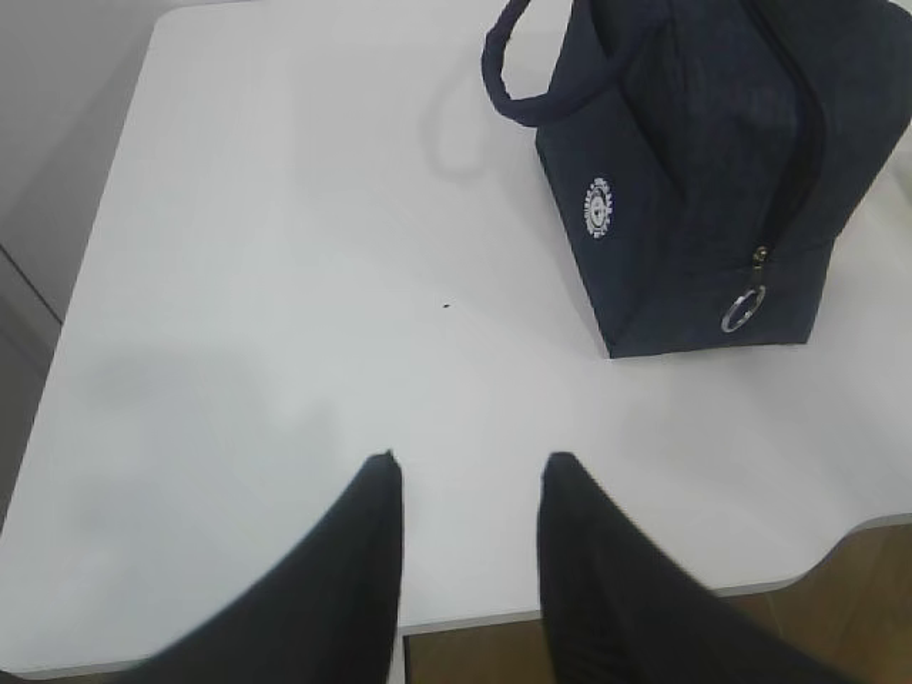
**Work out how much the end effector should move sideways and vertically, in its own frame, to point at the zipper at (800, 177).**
5.6 inches right, then 0.9 inches up.

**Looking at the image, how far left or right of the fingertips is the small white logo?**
3.0 inches right.

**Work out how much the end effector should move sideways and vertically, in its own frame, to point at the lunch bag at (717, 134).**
4.1 inches right, then 1.7 inches up.

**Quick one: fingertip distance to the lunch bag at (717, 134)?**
9.0 inches.

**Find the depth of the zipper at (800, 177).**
11.9 inches.

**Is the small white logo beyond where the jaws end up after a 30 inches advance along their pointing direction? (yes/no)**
No.

